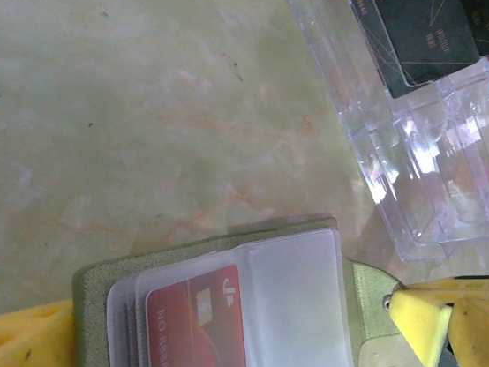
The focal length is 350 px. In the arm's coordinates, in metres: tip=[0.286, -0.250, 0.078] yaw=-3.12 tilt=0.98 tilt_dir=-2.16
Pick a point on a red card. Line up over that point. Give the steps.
Red card: pixel (198, 335)
Going straight down, the gripper lands at: (223, 288)
Offset right in the image ~ -0.010 m
Offset up in the image ~ -0.013 m
Image right, in the arm's axes = (cos(yaw), sin(yaw)) = (cos(-3.12), sin(-3.12)) = (-1.000, -0.022)
Image up, in the arm's axes = (-sin(yaw), cos(yaw)) = (0.022, -1.000)
Move = offset right * image right + offset up * image up = -0.010 * (-1.000, -0.022) + (-0.013) * (0.022, -1.000) = (0.010, 0.013) m
Goal = tip + move = (0.286, -0.250) + (0.010, 0.013) = (0.296, -0.237) m
Distance to move = sqrt(0.010**2 + 0.013**2) = 0.016 m
Lined up before the move (within 0.02 m)? 0.016 < 0.02, so yes
